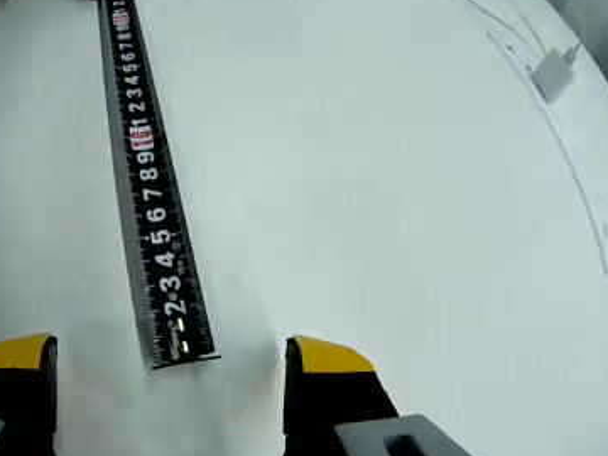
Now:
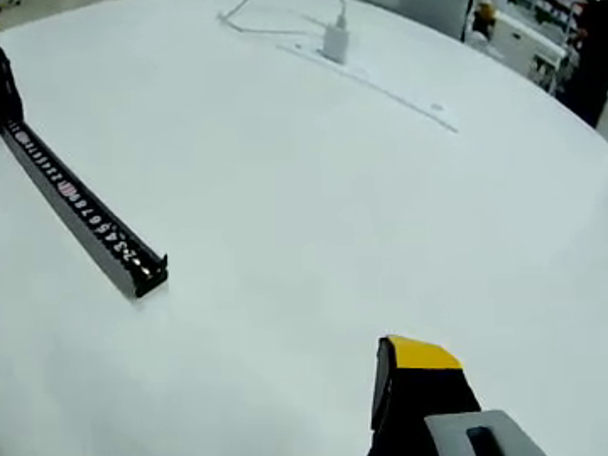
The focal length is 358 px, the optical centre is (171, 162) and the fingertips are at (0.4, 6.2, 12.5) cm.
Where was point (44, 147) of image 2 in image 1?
[141, 50]
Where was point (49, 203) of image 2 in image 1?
[111, 141]
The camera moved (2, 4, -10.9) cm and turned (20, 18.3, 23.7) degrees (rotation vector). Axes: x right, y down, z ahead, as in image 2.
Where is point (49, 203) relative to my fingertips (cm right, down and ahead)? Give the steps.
Same point in image 1: (111, 141)
Lens distortion: small
Without the rotation = (111, 141) rotated by (-20, -18.3, -23.7) degrees = (1, 330)
Disparity in y = 330 − 203 = 127 px
Pixels from centre = 330 − 162 = 168 px
Depth = (focal length × move down − pixels from centre × move ahead) ÷ disparity = (358 × 4 − 168 × (-10.9)) ÷ 127 = (1432 − (-1831.2)) ÷ 127 = 3263.2 ÷ 127 = 25.7 cm
Right of the camera ≈ -9.2 cm
Down from the camera ≈ 3.1 cm
Offset = (right, down, depth) − fingertips = (-9.2, 3.1, 25.7) − (0.4, 6.2, 12.5) = (-9.6, -3.1, 13.2) cm
Between the fingers? no
